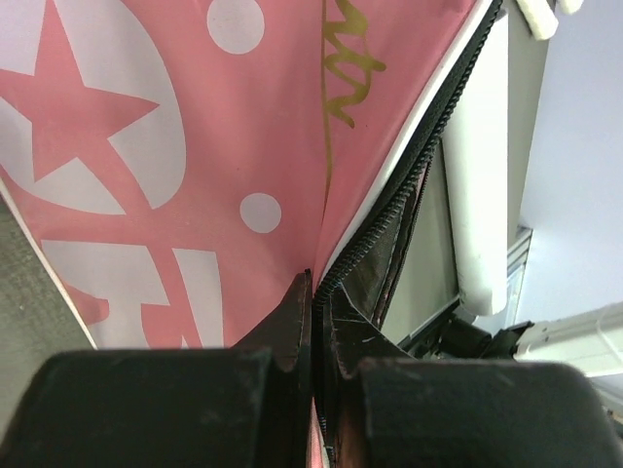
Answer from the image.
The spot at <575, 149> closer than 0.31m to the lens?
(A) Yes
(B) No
B

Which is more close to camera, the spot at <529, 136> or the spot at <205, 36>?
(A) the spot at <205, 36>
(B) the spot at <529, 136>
A

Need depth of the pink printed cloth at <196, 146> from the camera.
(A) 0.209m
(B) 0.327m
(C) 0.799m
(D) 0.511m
A

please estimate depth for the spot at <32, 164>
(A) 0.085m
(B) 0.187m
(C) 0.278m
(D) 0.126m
B

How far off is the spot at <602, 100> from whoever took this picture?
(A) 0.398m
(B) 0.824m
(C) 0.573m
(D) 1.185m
C

